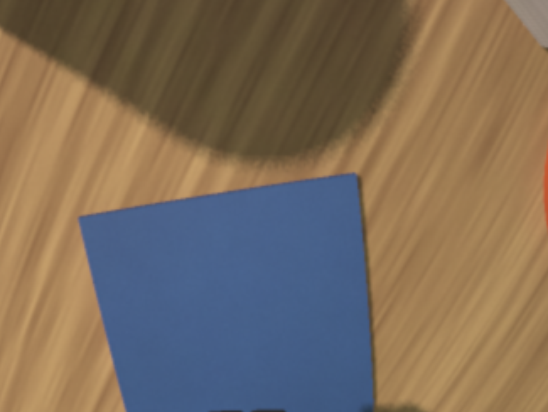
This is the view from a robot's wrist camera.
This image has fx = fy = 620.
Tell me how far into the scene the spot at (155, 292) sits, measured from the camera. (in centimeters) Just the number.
17.8
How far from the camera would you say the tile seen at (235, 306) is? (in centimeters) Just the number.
18.2
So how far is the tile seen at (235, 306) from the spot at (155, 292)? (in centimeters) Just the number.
2.4
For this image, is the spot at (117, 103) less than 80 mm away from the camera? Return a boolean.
False
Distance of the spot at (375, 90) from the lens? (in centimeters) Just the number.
17.3
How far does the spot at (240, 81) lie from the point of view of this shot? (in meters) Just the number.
0.169
